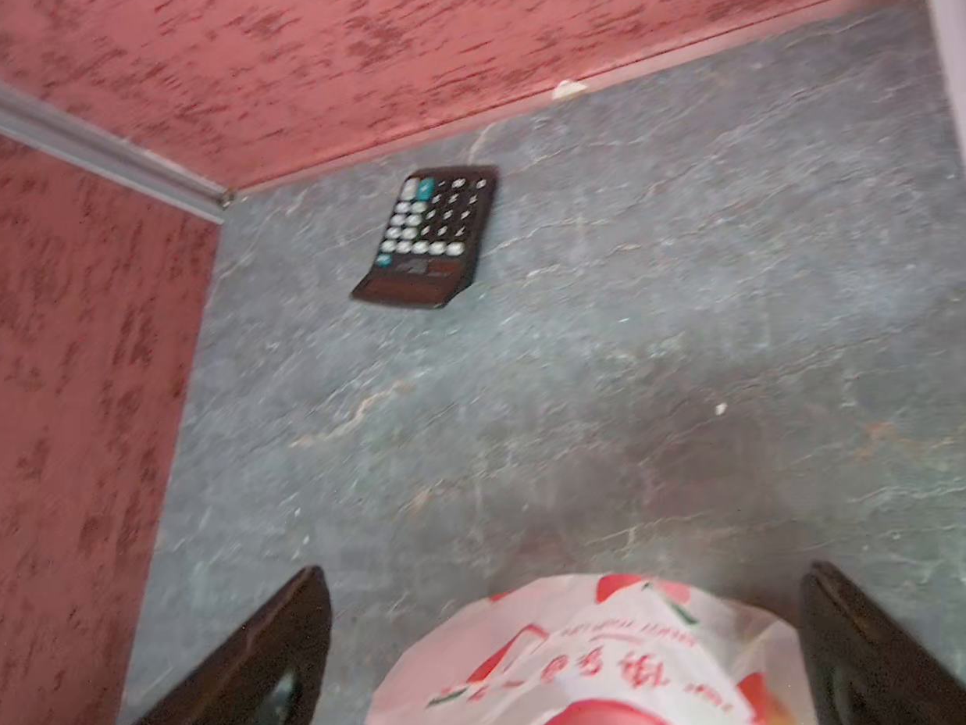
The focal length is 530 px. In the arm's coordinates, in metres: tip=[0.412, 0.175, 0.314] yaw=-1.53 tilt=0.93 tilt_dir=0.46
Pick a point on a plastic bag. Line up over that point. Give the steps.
Plastic bag: at (662, 687)
Where the gripper would land: (769, 530)
Error right in the image: about -0.032 m
Error up in the image: about -0.053 m
Image right, in the arm's axes = (cos(yaw), sin(yaw)) = (cos(-1.53), sin(-1.53)) = (0.041, -0.999)
Image up, in the arm's axes = (-sin(yaw), cos(yaw)) = (0.999, 0.041)
Move = error right * image right + error up * image up = -0.032 * (0.041, -0.999) + (-0.053) * (0.999, 0.041) = (-0.054, 0.030) m
Goal = tip + move = (0.412, 0.175) + (-0.054, 0.030) = (0.358, 0.205) m
Length of the move = sqrt((-0.054)^2 + 0.030^2) = 0.062 m
Already lined up (within 0.02 m)? 0.062 >= 0.02, so no
